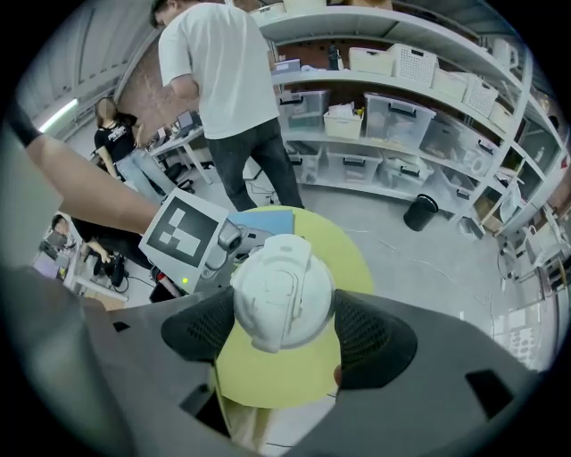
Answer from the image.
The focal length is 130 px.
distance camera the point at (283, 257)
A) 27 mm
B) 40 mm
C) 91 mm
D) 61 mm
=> C) 91 mm
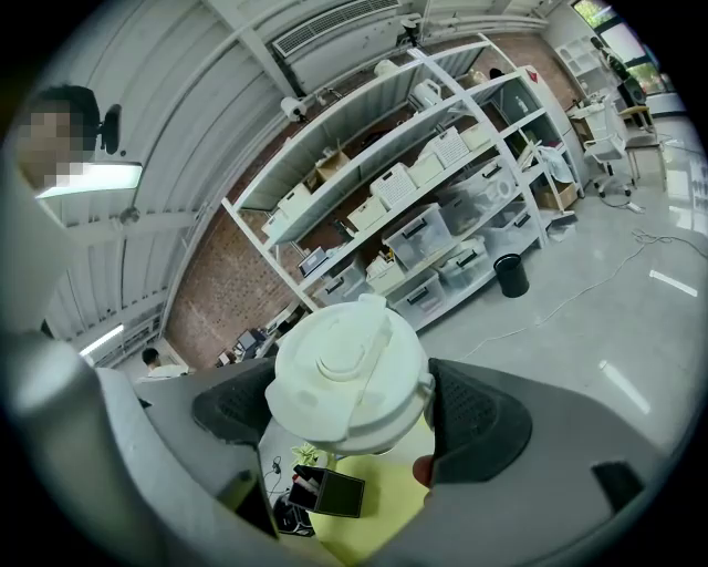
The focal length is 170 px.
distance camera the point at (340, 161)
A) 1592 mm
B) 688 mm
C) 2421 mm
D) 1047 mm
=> D) 1047 mm
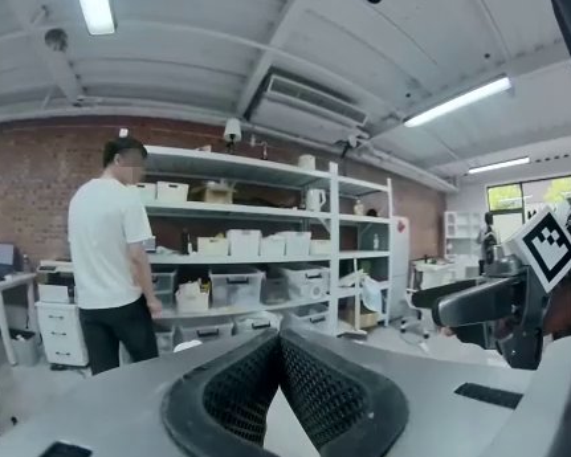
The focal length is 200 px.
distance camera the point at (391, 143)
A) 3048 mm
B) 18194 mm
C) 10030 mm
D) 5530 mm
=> A) 3048 mm
